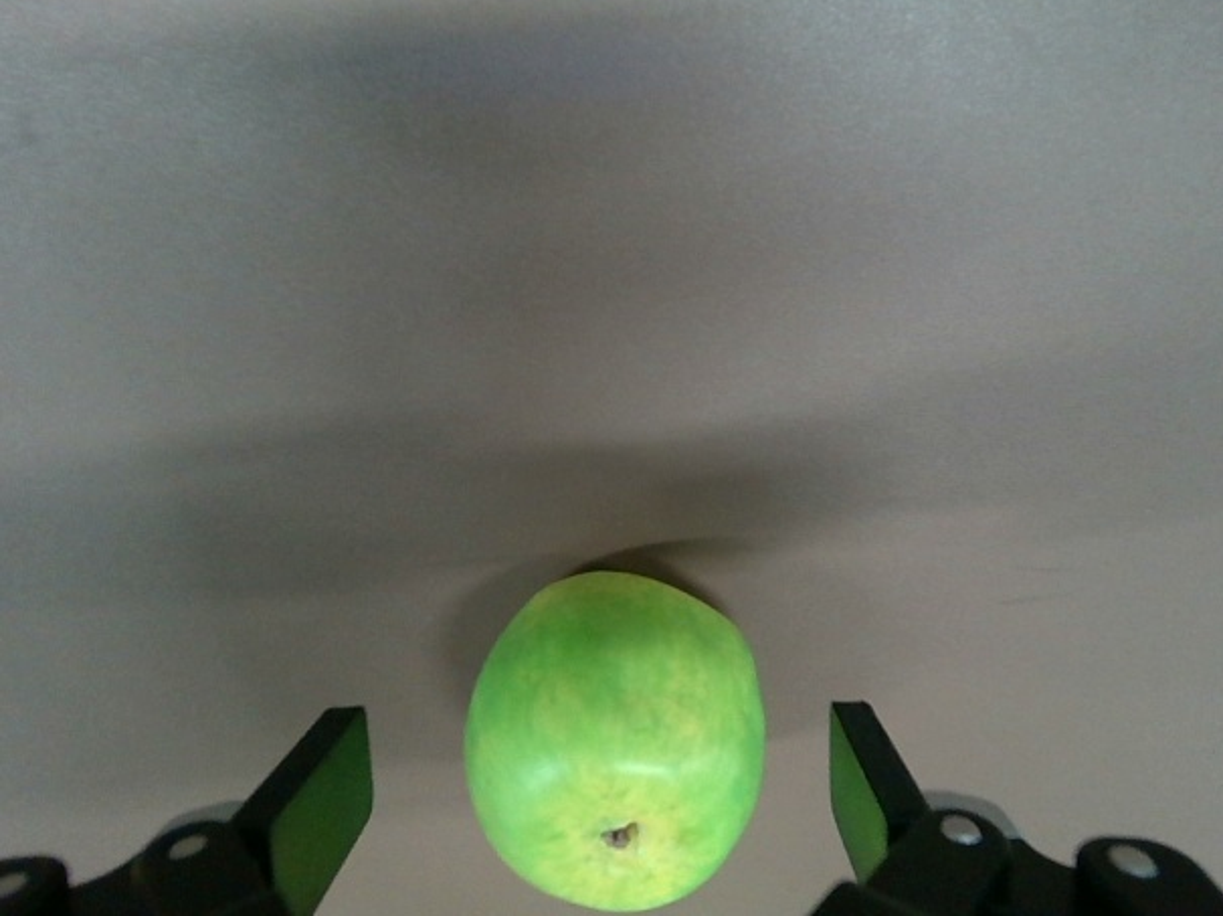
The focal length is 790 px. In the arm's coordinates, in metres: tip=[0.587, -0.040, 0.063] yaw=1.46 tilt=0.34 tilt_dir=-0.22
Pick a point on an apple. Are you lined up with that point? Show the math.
Apple: pixel (617, 739)
Spot straight below the gripper: (609, 629)
Gap right in the image ≈ 0.003 m
Gap up in the image ≈ -0.013 m
Image right, in the arm's axes = (cos(yaw), sin(yaw)) = (cos(1.46), sin(1.46)) = (0.111, 0.994)
Image up, in the arm's axes = (-sin(yaw), cos(yaw)) = (-0.994, 0.111)
Move = gap right × image right + gap up × image up = 0.003 × (0.111, 0.994) + (-0.013) × (-0.994, 0.111) = (0.013, 0.002) m
Goal = tip + move = (0.587, -0.040) + (0.013, 0.002) = (0.600, -0.038) m
Length of the move = √(0.013² + 0.002²) = 0.013 m
Lined up (within 0.02 m)? 0.013 < 0.02, so yes
